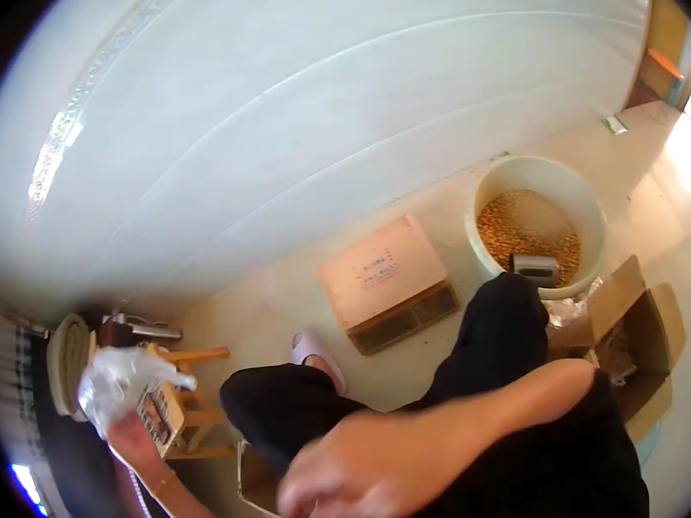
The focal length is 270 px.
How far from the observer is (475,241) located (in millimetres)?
480

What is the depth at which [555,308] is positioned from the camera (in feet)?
1.930

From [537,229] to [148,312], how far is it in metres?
1.630

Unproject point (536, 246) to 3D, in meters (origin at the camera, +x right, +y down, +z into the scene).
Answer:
(0.488, -0.036, 0.556)

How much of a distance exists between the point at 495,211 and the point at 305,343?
69.0cm

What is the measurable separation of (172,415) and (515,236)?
105.8 centimetres

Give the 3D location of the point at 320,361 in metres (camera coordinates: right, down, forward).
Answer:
(-0.078, 0.310, 0.765)

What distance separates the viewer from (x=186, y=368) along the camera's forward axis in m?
0.781

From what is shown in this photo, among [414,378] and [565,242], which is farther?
[414,378]

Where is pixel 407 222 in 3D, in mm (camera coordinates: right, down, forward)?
(176, -106, 749)

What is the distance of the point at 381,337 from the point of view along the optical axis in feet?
2.444

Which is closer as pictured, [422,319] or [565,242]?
[565,242]

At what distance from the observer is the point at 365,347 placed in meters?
0.763

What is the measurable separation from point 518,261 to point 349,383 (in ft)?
2.023

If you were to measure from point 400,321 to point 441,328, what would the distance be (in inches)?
4.98

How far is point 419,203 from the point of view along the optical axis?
93.4 centimetres

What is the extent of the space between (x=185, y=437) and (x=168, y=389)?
0.880ft

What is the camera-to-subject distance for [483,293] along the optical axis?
1.203ft

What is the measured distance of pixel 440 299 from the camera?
2.306 feet

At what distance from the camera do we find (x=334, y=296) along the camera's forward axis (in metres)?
0.762
